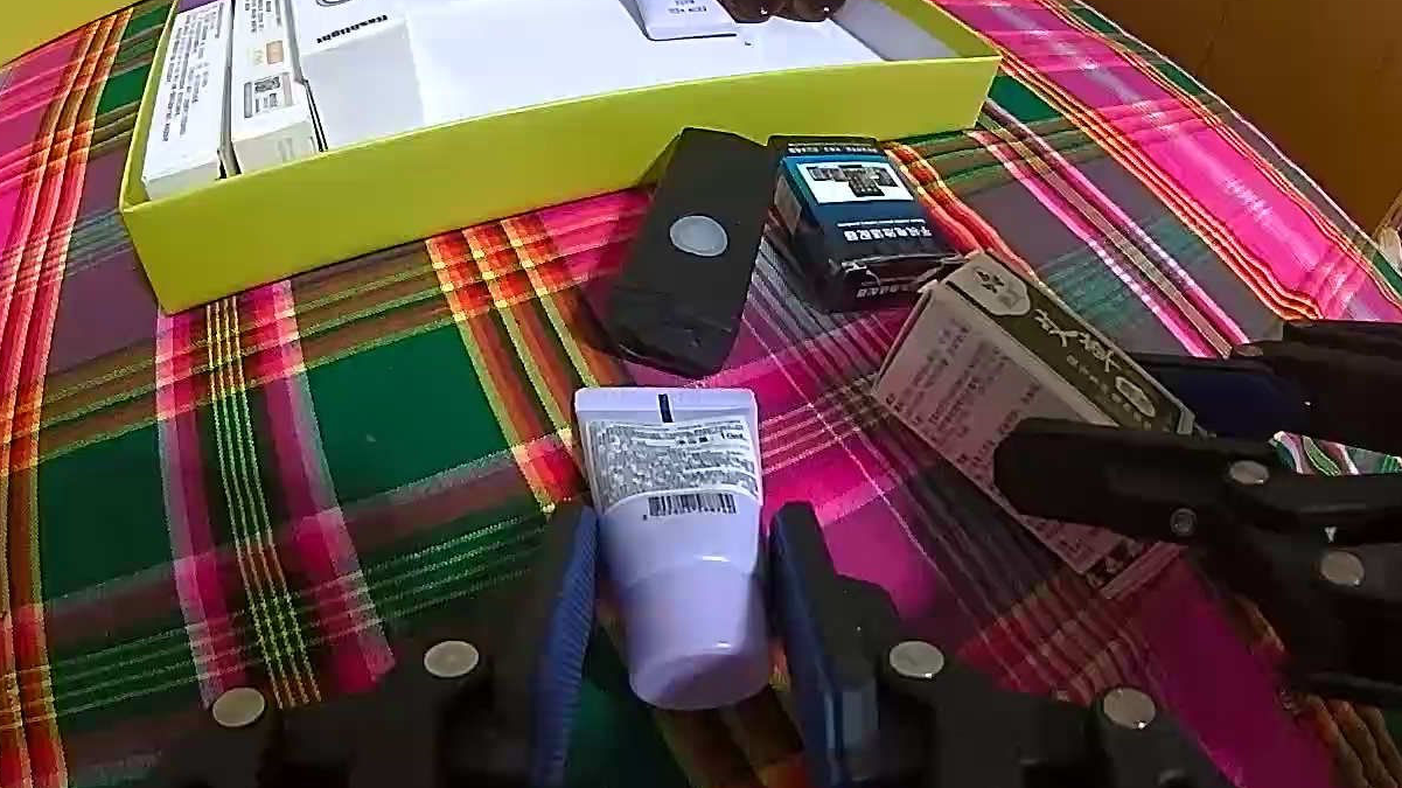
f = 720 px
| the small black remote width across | 1.0 in. |
